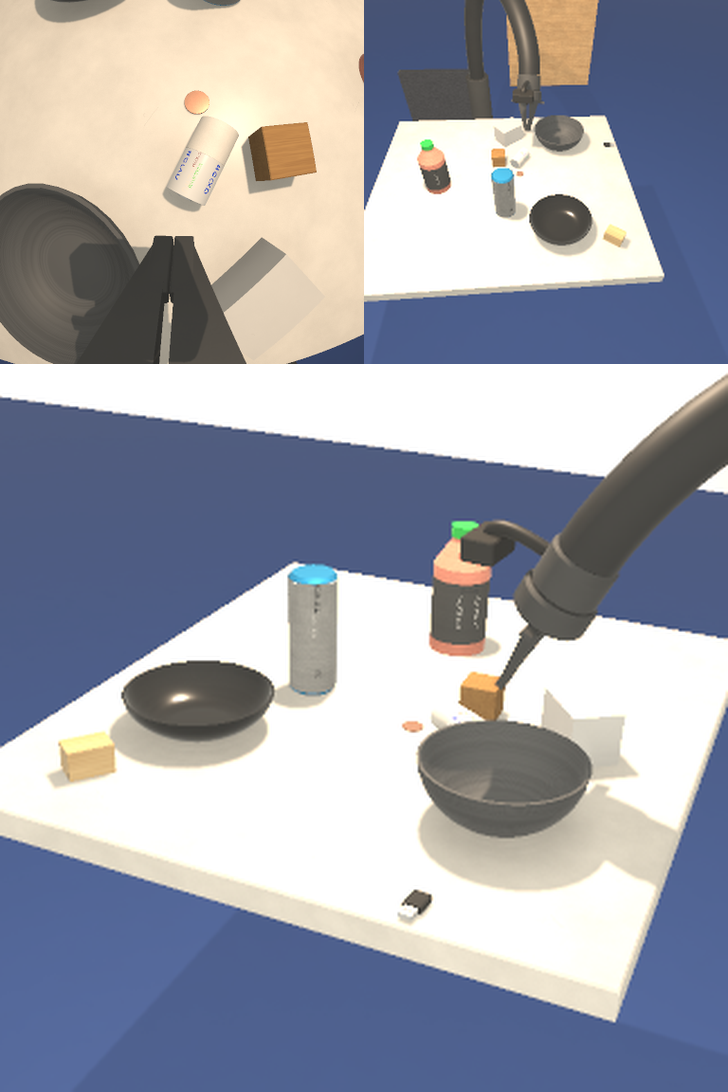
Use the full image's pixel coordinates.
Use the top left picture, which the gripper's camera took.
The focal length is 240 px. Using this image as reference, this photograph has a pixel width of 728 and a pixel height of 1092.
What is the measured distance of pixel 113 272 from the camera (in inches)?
7.61

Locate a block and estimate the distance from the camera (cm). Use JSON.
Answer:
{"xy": [264, 298], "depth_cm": 14.2}

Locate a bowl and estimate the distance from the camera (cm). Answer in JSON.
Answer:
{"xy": [51, 268], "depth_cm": 19.6}

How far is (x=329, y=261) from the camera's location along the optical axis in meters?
0.195

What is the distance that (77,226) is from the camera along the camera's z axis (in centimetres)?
19.4

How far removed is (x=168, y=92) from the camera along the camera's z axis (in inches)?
7.88

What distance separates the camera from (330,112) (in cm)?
19.7

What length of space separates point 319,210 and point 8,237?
0.943 ft

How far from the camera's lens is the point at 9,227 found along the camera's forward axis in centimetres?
16.9

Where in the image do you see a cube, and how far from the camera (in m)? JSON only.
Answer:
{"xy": [282, 152], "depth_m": 0.159}

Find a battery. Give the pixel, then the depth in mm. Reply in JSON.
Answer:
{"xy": [203, 159], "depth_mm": 166}

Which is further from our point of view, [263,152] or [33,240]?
[33,240]

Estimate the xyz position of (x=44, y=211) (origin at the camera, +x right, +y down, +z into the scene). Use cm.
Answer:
(-11.9, 2.5, 18.1)

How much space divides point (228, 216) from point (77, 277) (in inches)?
5.90

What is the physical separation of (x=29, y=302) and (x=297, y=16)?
0.406 metres

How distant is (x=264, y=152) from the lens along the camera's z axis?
0.162 meters

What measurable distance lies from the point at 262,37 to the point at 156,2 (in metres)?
0.117

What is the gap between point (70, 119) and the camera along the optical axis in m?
0.202

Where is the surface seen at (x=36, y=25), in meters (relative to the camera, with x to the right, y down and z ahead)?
(-0.177, -0.185, 0.205)

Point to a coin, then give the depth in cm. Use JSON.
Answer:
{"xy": [196, 102], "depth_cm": 19.7}

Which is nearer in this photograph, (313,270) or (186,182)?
(186,182)
